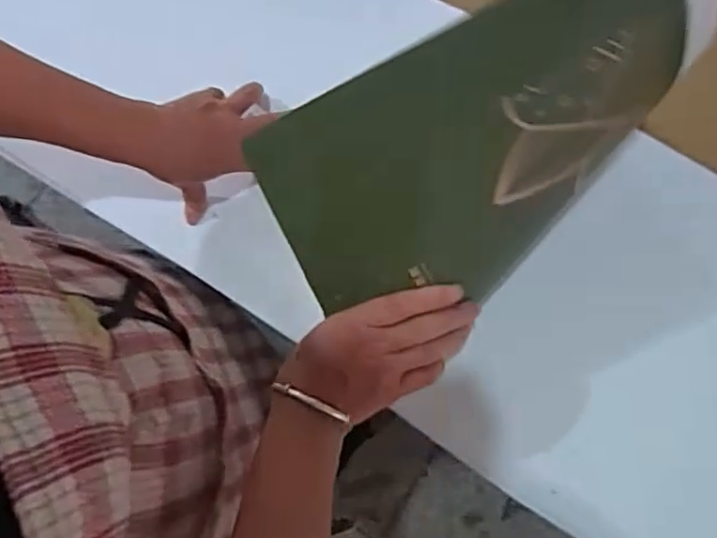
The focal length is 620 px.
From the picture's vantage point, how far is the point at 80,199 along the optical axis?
1.927 ft

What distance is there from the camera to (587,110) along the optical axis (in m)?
0.410

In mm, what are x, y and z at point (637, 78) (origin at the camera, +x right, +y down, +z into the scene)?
(190, -130, 402)

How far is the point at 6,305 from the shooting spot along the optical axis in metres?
0.228

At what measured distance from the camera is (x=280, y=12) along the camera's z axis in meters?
0.693

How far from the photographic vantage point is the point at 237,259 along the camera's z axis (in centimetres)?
63.0

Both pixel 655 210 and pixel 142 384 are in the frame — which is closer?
pixel 142 384

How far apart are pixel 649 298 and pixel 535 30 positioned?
343 mm

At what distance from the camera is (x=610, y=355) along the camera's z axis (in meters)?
0.611

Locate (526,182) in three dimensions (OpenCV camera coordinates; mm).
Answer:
(119, -62, 425)

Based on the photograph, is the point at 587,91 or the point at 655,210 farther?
the point at 655,210

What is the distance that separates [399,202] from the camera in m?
0.480

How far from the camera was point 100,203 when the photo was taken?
59.3cm

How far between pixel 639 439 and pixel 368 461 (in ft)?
2.571

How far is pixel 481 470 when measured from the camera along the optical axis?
1.896ft

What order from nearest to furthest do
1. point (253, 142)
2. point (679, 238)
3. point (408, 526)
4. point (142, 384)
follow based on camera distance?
point (142, 384) < point (253, 142) < point (679, 238) < point (408, 526)

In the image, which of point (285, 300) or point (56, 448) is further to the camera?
point (285, 300)

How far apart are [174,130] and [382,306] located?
22.2 centimetres

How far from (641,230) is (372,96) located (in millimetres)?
344

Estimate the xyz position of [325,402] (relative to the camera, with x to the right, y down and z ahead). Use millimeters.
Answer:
(-22, 92, 446)

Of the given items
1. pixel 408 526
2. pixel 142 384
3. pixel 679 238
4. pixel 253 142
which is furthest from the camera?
pixel 408 526

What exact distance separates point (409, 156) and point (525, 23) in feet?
0.420

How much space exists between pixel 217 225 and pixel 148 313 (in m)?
0.197
